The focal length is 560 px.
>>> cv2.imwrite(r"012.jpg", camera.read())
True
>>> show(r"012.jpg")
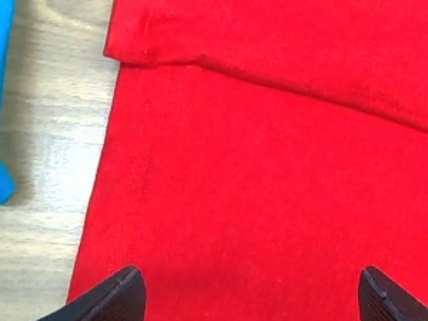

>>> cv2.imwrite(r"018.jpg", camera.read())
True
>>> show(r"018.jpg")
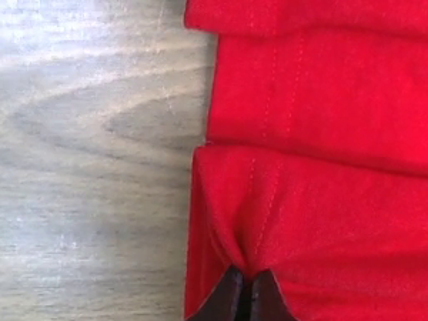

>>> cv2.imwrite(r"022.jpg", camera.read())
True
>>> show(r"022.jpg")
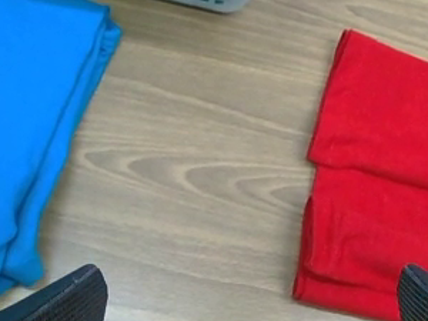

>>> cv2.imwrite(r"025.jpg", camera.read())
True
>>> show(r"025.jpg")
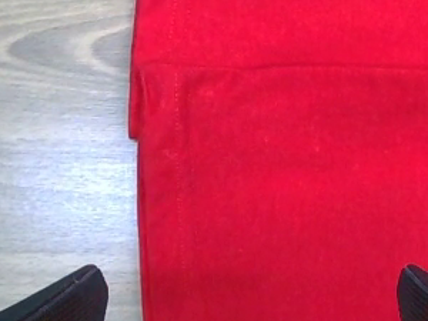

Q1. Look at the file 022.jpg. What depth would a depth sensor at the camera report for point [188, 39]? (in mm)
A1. 408

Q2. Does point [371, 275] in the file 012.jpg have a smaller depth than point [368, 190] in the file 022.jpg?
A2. Yes

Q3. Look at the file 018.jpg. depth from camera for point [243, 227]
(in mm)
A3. 150

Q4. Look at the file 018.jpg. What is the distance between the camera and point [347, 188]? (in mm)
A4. 151

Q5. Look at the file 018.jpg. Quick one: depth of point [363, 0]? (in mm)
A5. 139

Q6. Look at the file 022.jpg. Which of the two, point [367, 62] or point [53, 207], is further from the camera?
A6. point [367, 62]

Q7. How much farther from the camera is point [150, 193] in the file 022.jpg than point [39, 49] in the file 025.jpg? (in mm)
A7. 97

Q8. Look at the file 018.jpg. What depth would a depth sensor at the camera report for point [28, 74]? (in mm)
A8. 146

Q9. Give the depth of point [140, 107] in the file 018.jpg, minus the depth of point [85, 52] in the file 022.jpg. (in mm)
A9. -217

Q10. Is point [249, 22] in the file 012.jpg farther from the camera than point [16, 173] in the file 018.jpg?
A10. Yes

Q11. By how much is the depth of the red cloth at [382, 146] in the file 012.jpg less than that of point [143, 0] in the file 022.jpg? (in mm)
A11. 174

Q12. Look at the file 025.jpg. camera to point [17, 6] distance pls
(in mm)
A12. 260

